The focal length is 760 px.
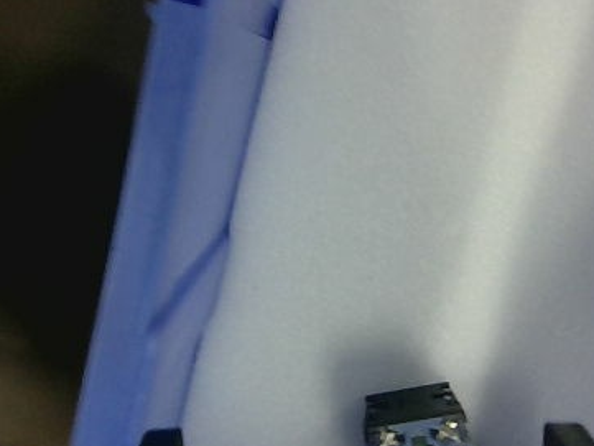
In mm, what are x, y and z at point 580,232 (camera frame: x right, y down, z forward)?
(107, 4, 288)

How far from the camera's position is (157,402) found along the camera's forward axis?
222mm

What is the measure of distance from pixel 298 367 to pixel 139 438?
0.113 metres

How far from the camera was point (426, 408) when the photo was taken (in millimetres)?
284

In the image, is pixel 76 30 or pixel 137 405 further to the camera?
pixel 76 30

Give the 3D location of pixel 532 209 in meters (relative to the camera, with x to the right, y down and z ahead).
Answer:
(0.089, -0.005, 0.287)

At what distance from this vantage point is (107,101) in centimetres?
30.1

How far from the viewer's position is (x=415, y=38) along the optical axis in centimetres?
27.8

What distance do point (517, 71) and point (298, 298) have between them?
0.120 m

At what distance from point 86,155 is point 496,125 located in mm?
161

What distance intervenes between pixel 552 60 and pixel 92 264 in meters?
0.198

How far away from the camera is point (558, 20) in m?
0.272

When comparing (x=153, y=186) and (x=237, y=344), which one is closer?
(x=153, y=186)

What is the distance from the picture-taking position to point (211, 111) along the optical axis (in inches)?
8.20

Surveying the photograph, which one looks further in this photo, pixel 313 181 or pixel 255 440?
pixel 255 440

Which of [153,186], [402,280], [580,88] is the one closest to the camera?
[153,186]

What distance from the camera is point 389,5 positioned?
27.6 centimetres

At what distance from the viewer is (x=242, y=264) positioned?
30.0cm

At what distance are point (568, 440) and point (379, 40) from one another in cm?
17.5

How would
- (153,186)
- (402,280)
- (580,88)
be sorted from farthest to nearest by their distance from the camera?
(402,280) → (580,88) → (153,186)

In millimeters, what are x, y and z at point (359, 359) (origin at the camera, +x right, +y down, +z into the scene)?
(25, 54, 305)

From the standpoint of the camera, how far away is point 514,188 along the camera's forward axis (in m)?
0.286

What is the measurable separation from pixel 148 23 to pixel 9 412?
17.5 centimetres
